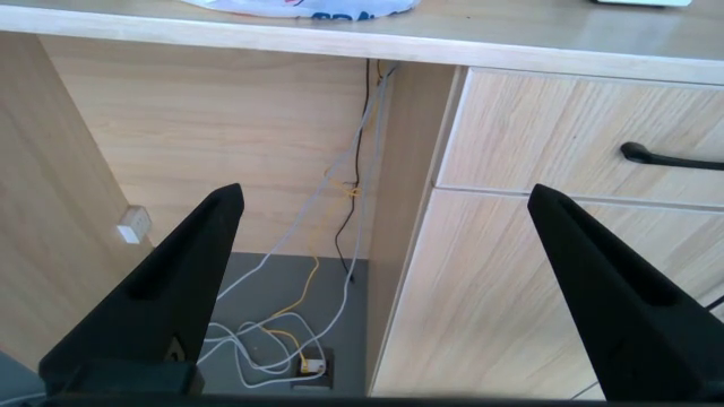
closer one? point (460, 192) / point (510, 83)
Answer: point (510, 83)
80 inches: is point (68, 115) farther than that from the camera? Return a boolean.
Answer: false
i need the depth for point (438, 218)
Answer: 16.2 inches
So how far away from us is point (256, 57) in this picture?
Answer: 30.7 inches
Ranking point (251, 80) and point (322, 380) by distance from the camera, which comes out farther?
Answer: point (322, 380)
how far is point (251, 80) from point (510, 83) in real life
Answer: 25.7 inches
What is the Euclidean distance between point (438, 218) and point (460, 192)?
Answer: 1.7 inches
